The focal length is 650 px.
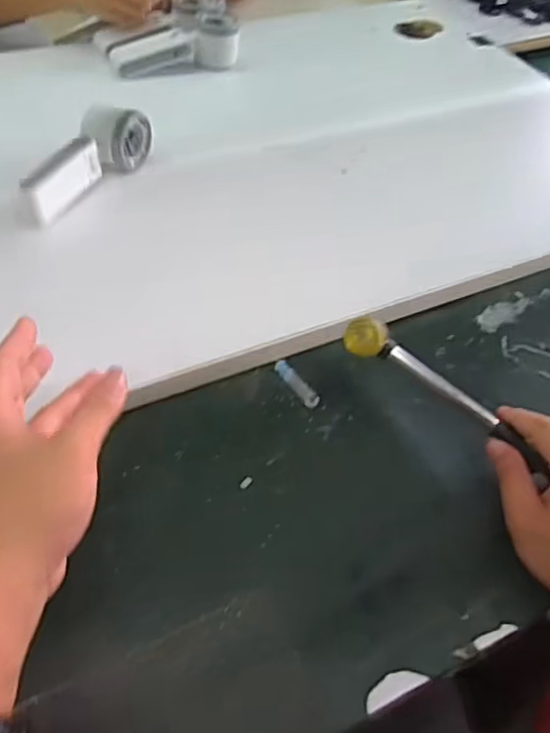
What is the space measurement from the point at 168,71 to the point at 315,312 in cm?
36.8

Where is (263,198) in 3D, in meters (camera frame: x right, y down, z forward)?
(-0.014, -0.186, 0.728)

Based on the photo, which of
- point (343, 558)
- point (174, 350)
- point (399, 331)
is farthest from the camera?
point (174, 350)

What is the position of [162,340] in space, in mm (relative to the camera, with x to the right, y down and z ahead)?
(-130, -29, 743)

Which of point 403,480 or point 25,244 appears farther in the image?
point 25,244

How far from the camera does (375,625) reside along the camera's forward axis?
16.41 inches

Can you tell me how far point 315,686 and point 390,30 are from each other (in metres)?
0.901

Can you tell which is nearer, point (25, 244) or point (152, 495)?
point (152, 495)

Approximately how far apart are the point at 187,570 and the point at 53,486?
0.457 ft

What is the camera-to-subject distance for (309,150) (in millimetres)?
713

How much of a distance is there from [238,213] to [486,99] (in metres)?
0.392

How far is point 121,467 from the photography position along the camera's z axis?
0.480 metres

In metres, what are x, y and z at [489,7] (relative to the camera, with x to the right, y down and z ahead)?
(0.341, -0.573, 1.061)

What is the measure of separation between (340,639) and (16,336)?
27.6 centimetres

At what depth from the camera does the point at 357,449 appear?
0.507 metres

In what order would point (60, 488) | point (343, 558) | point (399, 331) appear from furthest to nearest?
1. point (399, 331)
2. point (343, 558)
3. point (60, 488)

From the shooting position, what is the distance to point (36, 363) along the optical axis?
425mm

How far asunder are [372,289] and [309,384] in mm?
222

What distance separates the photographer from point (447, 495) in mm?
481

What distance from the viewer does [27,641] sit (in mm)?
319

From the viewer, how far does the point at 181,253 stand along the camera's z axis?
2.408 feet

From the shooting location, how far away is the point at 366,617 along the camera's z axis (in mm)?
419

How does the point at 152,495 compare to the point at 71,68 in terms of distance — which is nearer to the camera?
the point at 152,495
